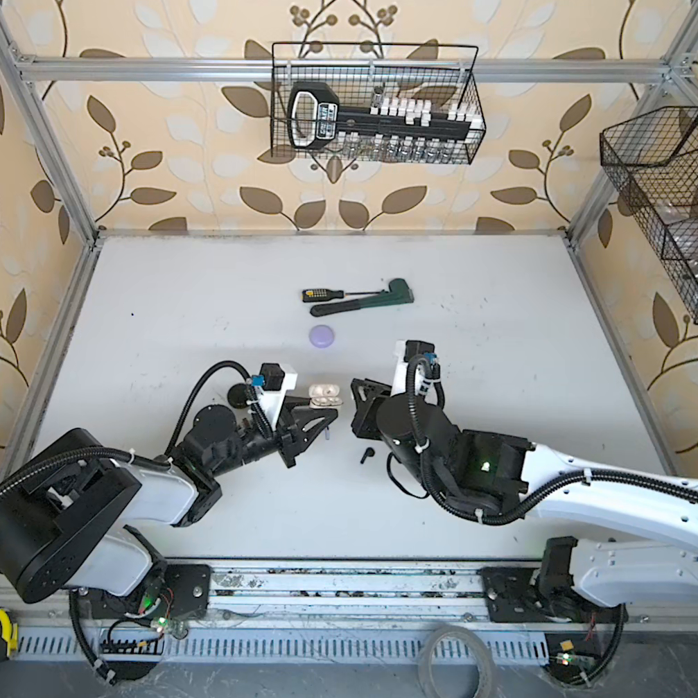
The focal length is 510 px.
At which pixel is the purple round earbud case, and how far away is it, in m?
(321, 335), 1.040 m
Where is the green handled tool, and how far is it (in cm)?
(330, 301), 109.1 cm
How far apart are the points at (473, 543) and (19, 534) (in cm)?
66.4
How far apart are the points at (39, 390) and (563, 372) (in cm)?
103.6
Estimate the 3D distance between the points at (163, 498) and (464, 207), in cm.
92.6
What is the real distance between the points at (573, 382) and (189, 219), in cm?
90.3
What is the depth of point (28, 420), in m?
0.983
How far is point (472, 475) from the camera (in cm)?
54.8
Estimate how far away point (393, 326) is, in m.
1.061
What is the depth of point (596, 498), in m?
0.484
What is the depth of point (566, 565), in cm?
64.5
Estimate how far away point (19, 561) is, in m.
0.427
